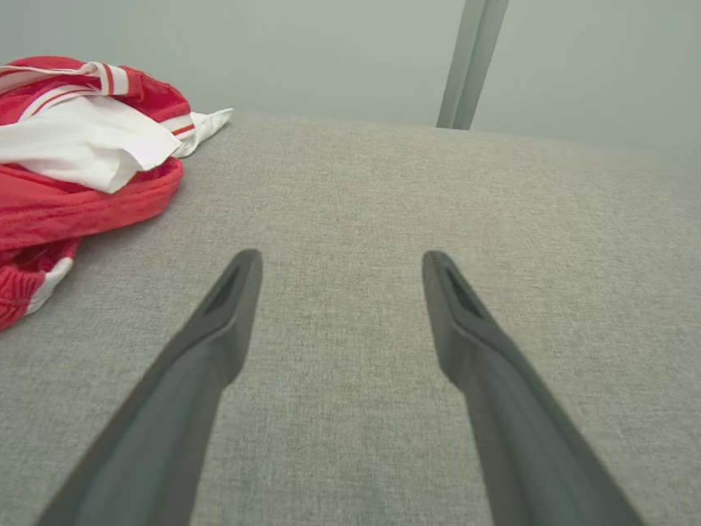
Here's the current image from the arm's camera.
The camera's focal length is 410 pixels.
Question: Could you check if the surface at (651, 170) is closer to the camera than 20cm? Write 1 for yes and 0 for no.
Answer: 0

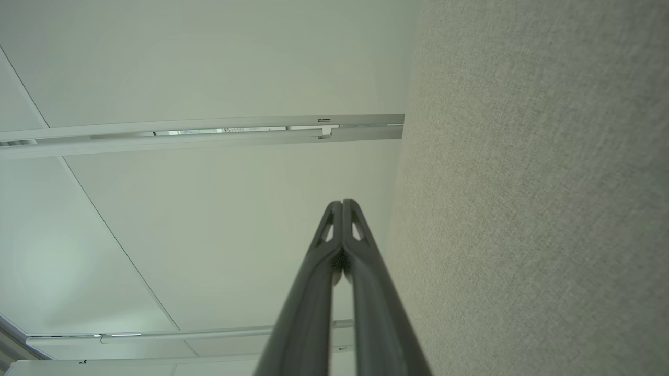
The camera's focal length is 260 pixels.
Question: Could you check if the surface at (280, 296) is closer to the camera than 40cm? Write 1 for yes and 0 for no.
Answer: 0

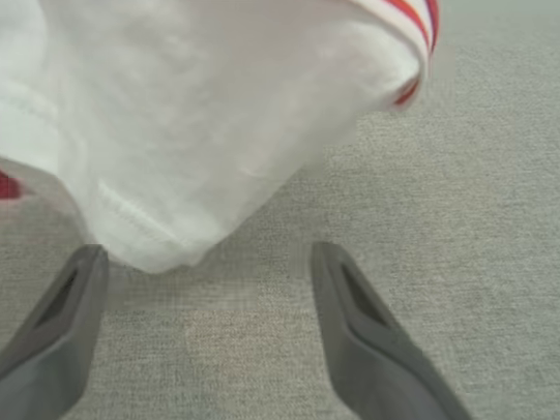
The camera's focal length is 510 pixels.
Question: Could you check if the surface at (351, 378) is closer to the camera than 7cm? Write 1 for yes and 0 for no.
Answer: 0

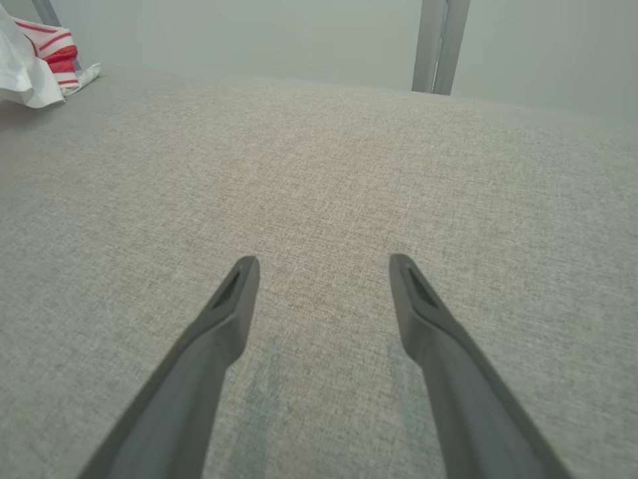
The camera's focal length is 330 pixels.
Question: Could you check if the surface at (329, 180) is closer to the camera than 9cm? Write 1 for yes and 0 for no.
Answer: 0

